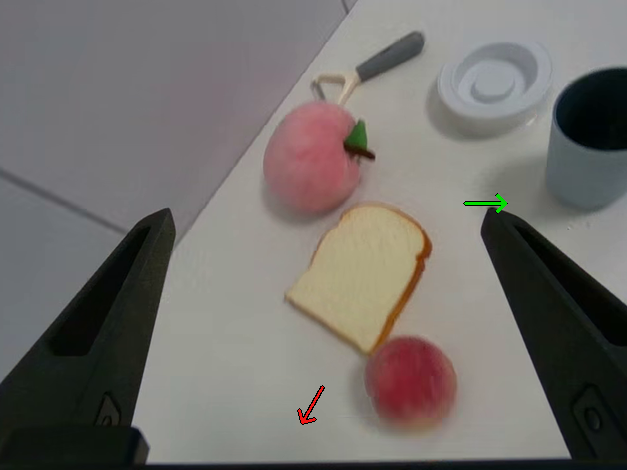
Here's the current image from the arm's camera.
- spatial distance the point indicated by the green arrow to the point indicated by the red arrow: 28 centimetres
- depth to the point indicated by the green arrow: 40 centimetres
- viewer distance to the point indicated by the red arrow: 40 centimetres
